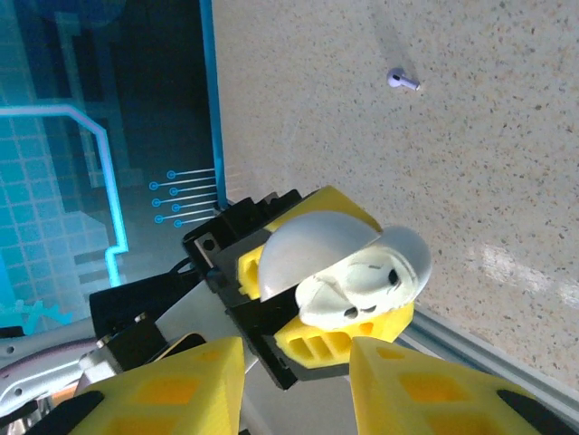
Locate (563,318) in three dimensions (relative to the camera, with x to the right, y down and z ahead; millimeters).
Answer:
(189, 68, 243)

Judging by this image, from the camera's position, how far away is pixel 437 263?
0.324m

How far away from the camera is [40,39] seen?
580 mm

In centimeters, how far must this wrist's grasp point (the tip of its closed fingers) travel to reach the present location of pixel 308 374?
6.8

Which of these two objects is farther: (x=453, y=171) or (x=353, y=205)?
(x=453, y=171)

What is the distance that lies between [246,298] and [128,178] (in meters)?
0.646

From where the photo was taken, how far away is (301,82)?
1.462ft

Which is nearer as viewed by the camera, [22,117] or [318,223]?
[318,223]

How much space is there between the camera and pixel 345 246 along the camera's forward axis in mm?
94

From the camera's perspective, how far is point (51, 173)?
63.8cm

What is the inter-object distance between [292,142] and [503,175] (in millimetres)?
288

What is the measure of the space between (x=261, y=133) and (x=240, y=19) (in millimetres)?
179

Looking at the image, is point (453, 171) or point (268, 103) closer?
point (453, 171)

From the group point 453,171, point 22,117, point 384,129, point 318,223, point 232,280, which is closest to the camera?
point 318,223

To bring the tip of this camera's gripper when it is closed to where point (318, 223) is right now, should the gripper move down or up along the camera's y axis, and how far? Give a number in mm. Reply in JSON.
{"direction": "up", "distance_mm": 34}

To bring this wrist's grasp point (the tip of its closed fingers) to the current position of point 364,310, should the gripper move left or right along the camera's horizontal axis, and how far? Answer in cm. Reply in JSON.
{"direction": "right", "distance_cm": 2.2}

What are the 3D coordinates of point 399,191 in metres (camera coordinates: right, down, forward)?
(0.106, -0.029, 0.346)

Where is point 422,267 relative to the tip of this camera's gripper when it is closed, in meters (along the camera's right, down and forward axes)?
(0.037, -0.021, 0.009)

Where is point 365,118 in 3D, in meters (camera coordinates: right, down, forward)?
(0.077, -0.106, 0.365)

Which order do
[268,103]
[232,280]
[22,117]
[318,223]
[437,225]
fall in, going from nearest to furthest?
[318,223] → [232,280] → [437,225] → [268,103] → [22,117]

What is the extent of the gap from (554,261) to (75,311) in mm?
803

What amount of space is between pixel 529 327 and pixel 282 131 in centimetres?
37.2

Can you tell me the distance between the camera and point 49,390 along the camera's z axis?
0.984ft

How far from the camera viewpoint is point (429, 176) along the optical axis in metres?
0.314

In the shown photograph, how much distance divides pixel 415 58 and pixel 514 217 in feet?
0.509

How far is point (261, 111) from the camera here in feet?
1.790

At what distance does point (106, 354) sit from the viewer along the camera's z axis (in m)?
0.145
